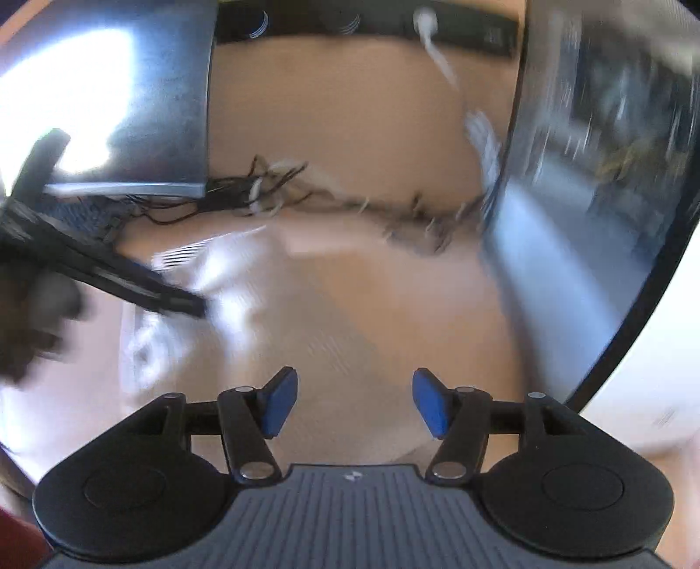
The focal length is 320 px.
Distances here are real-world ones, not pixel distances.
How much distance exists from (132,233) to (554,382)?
572 mm

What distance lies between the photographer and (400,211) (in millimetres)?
528

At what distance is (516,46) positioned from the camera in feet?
1.144

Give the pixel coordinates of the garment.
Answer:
(210, 280)

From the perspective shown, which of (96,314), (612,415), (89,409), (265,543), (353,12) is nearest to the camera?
(265,543)

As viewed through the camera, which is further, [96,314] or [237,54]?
[237,54]

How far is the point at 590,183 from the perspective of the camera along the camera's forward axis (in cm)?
20.1

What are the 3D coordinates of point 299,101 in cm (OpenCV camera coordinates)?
(-8.8, -31.5, 46.9)

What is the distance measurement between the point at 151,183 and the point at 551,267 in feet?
1.469

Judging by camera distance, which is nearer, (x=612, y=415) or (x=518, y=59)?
(x=612, y=415)

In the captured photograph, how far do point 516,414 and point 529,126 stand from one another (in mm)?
386

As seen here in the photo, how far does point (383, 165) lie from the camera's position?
514 millimetres

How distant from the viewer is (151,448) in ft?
0.190

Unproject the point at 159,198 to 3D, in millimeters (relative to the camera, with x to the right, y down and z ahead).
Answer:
(-345, -180, 511)

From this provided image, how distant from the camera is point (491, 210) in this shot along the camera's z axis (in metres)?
0.469

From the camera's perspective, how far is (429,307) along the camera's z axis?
0.363 m

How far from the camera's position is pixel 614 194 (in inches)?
6.60

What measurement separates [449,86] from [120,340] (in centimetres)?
53.6
